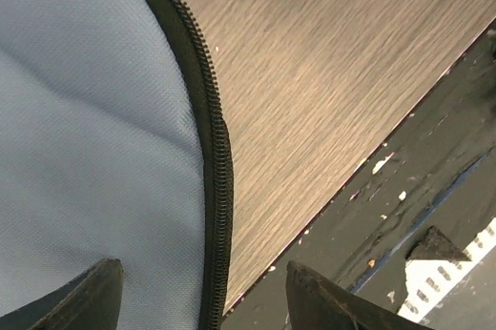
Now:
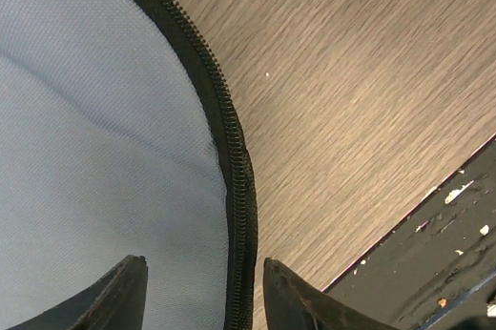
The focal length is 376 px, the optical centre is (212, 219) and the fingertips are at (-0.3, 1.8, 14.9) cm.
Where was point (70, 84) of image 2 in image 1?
[30, 49]
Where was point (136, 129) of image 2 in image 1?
[105, 97]
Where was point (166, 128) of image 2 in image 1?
[141, 96]
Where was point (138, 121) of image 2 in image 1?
[108, 89]
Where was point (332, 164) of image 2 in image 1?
[278, 139]
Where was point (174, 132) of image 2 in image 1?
[149, 100]
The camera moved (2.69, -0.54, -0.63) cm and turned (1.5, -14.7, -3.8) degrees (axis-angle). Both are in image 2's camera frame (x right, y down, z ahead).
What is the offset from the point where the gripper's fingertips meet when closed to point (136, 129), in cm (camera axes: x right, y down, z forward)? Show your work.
Same point in image 1: (105, 97)
Lens distortion: small
Corrected for the turn = (105, 97) rotated by (-1.5, 14.7, 3.8) degrees = (212, 109)
Disparity in x = 212 - 136 = 76 px
Pixels from centre = 212 - 212 = 0 px
Depth = (focal length × move right - pixels from centre × move ahead) / disparity = (376 × 2.69 - 0 × (-0.63)) / 76 = (1011.44 - 0) / 76 = 1011.44 / 76 = 13.3 cm
Right of the camera = (x - centre x) × depth / focal length = (136 - 212) × 13.3 / 376 = -2.7 cm
Down from the camera = (y - centre y) × depth / focal length = (129 - 219) × 13.3 / 376 = -3.2 cm
Offset = (right, down, depth) - fingertips = (-2.7, -3.2, 13.3) - (-0.3, 1.8, 14.9) = (-2.4, -5.0, -1.6) cm
If I closed now, would that point be between the fingertips? no
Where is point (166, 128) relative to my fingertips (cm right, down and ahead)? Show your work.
Same point in image 1: (141, 96)
Lens distortion: small
Corrected for the turn = (141, 96) rotated by (-1.5, 14.7, 3.8) degrees = (246, 107)
Disparity in x = 246 - 166 = 80 px
Pixels from centre = 246 - 212 = 34 px
Depth = (focal length × move right - pixels from centre × move ahead) / disparity = (376 × 2.69 - 34 × (-0.63)) / 80 = (1011.44 - (-21.42)) / 80 = 1032.86 / 80 = 12.9 cm
Right of the camera = (x - centre x) × depth / focal length = (166 - 212) × 12.9 / 376 = -1.6 cm
Down from the camera = (y - centre y) × depth / focal length = (128 - 219) × 12.9 / 376 = -3.1 cm
Offset = (right, down, depth) - fingertips = (-1.6, -3.1, 12.9) - (-0.3, 1.8, 14.9) = (-1.3, -4.9, -2.0) cm
If I closed now, would that point be between the fingertips? no
